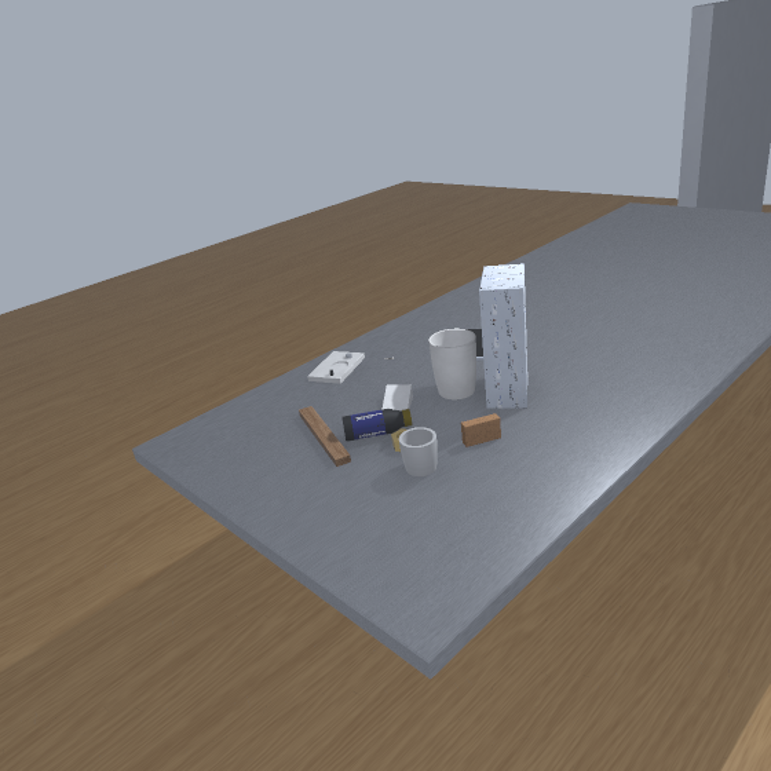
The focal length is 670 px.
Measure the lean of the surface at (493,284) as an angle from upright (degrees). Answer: 88
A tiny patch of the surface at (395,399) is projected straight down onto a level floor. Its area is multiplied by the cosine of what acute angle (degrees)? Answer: 19
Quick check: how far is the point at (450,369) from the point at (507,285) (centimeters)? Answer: 19
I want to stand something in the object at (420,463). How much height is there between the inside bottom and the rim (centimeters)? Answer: 5
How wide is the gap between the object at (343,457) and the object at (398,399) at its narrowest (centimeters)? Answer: 9
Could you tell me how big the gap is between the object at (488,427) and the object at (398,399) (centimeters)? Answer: 13
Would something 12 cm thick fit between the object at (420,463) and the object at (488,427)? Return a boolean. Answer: false
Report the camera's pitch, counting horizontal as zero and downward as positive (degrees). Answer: 27
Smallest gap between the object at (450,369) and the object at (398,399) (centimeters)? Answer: 5
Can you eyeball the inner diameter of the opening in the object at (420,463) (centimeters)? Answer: 5
